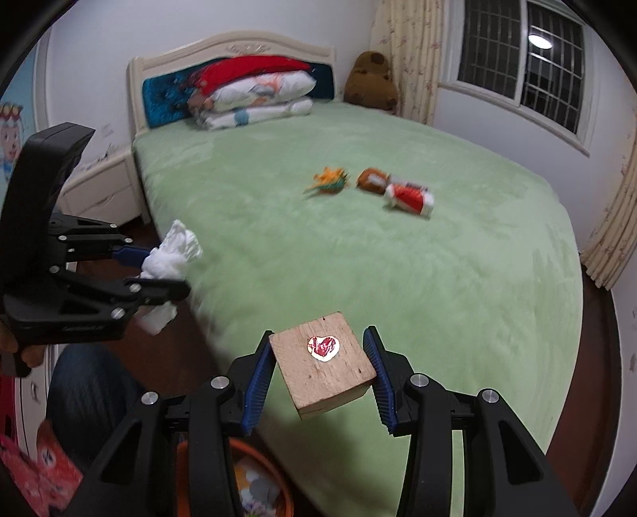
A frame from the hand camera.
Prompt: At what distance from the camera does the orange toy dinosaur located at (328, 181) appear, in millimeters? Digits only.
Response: 412

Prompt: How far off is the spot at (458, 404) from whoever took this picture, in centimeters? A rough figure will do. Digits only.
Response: 7

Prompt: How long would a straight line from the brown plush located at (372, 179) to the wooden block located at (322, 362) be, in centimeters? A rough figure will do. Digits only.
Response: 41

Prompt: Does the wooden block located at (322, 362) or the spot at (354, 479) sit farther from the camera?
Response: spot at (354, 479)

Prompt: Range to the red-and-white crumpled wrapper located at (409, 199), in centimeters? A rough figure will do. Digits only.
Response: 37

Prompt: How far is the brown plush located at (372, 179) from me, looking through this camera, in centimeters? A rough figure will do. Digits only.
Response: 43

